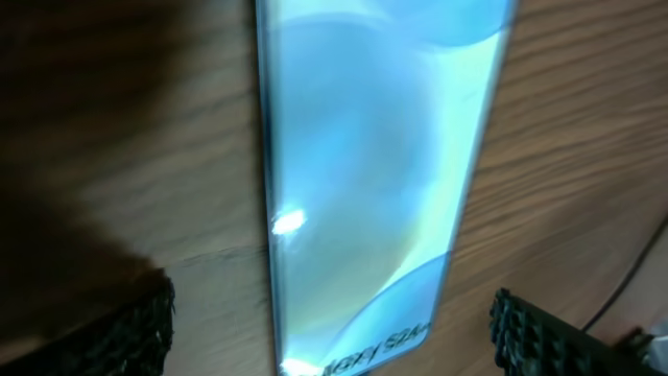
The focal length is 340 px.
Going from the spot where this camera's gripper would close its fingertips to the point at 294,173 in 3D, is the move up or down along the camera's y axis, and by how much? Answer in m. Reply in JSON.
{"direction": "up", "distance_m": 0.038}

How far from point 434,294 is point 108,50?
143 mm

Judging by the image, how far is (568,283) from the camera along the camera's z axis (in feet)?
0.83

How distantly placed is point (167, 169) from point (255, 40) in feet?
0.12

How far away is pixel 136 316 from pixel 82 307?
0.02 meters

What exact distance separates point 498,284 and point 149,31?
20.5 cm

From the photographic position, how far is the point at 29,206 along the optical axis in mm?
71

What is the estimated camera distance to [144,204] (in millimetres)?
83

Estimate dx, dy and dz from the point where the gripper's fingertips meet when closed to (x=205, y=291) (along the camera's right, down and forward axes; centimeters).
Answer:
(-3.8, -0.2, 0.7)

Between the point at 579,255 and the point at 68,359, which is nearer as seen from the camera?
the point at 68,359

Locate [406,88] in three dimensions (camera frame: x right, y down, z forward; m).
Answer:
(0.020, -0.028, 0.094)

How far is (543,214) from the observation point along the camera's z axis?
185mm

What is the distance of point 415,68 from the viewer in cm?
9.3

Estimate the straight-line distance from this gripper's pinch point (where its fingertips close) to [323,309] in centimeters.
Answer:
2.7

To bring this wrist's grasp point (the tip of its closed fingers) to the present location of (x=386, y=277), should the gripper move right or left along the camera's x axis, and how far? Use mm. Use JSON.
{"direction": "right", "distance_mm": 20}

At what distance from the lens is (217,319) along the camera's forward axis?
109 millimetres

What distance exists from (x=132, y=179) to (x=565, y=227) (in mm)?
228

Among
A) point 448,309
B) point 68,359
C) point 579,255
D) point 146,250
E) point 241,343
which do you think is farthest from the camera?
point 579,255

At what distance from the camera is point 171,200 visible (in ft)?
0.28

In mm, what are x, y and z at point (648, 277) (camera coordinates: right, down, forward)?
(342, 96, 366)

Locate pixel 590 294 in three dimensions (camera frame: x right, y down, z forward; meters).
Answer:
(0.223, 0.092, 0.294)

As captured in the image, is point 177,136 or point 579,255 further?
point 579,255

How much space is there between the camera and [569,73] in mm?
140

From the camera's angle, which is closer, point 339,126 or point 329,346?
point 339,126

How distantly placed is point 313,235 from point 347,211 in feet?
0.04

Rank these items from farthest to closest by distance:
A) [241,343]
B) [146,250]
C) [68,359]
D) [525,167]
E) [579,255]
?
1. [579,255]
2. [525,167]
3. [241,343]
4. [146,250]
5. [68,359]

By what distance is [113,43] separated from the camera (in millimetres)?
66
